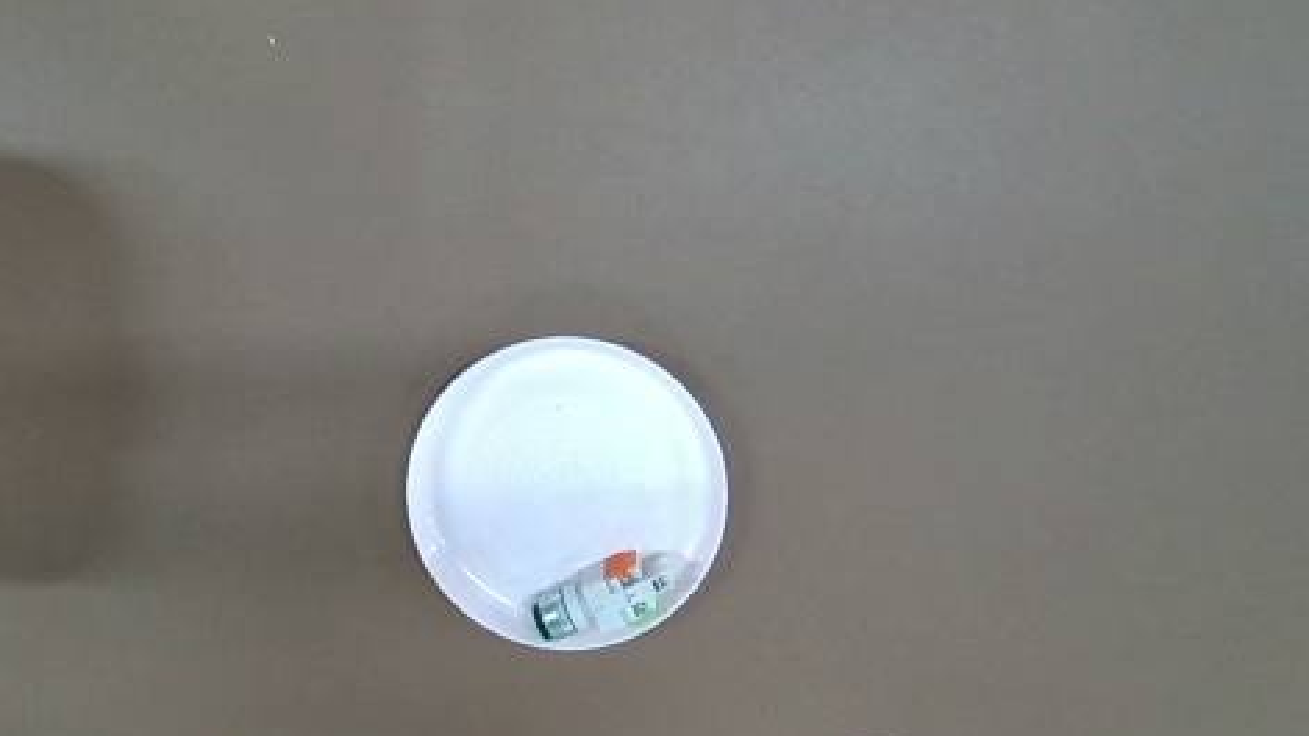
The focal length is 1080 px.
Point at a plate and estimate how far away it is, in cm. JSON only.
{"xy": [565, 456], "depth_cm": 62.9}
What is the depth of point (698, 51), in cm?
59.9
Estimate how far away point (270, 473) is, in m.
0.640
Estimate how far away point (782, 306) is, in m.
0.617
